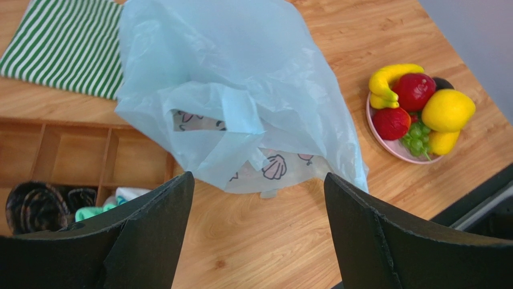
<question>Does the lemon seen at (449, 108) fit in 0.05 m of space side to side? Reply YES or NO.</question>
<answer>NO</answer>
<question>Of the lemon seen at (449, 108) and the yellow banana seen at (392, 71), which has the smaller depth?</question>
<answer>the lemon</answer>
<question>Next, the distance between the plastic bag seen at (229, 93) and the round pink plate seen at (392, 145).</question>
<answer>0.369 m</answer>
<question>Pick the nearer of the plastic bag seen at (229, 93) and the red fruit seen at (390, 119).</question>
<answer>the plastic bag</answer>
